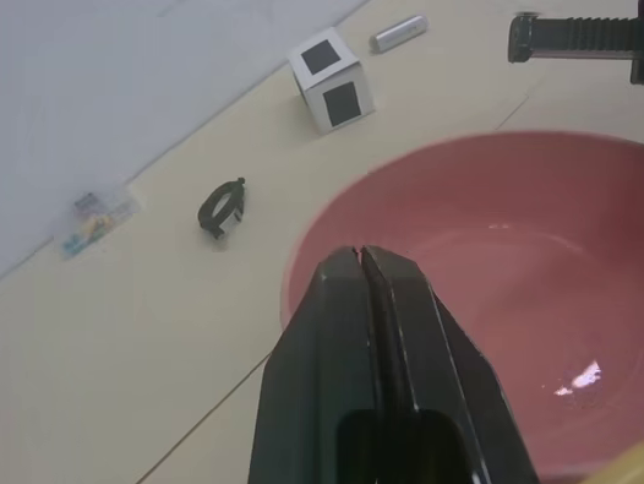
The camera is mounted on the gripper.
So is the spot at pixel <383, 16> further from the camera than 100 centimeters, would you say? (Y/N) N.
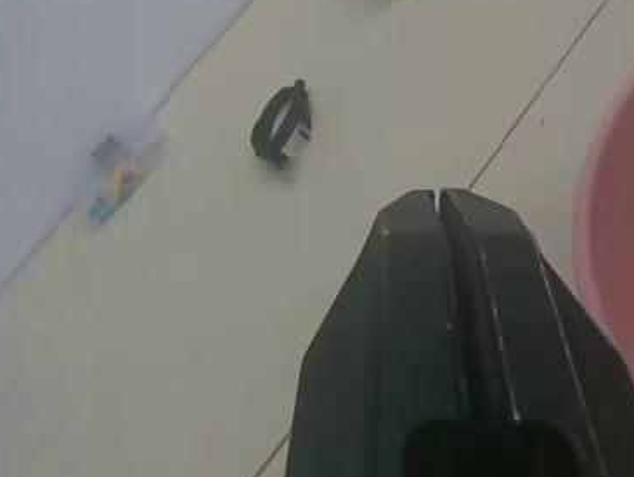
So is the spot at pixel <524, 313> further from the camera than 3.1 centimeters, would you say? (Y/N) Y.
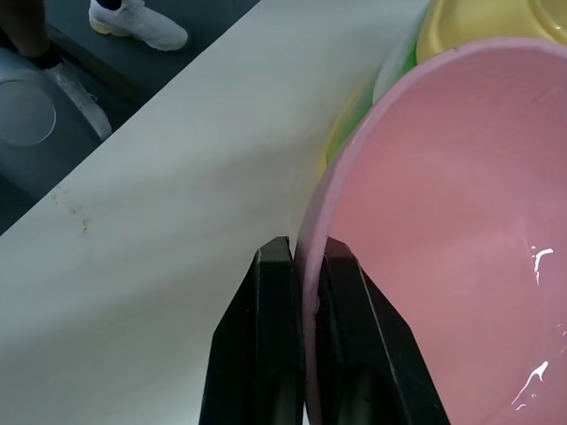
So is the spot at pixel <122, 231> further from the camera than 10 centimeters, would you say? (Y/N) Y.
